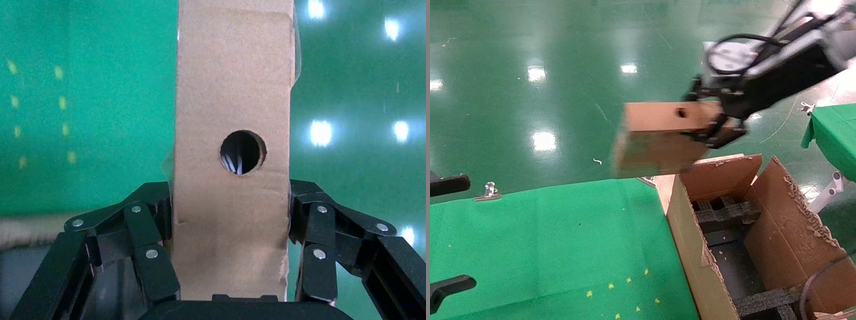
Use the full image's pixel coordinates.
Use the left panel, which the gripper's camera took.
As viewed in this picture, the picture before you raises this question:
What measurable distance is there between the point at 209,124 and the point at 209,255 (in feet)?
0.184

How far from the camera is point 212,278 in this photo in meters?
0.124

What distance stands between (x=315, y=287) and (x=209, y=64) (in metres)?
0.093

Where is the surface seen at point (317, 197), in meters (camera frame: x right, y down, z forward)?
(0.046, 0.017, 0.129)

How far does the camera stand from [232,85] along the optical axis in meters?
0.125

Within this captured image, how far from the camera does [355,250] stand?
112 mm

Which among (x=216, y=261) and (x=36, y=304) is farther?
(x=216, y=261)

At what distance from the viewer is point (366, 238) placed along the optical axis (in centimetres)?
10.7

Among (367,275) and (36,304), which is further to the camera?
(367,275)

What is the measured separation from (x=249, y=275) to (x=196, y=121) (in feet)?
0.231

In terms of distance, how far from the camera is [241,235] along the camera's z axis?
0.125 meters

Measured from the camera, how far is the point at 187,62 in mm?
124

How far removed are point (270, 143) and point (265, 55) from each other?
0.038 meters

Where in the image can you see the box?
(232, 140)

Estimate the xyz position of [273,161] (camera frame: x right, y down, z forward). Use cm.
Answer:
(2.6, 0.1, 12.6)

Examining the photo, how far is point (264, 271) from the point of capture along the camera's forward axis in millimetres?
125

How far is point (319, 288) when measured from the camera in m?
0.080
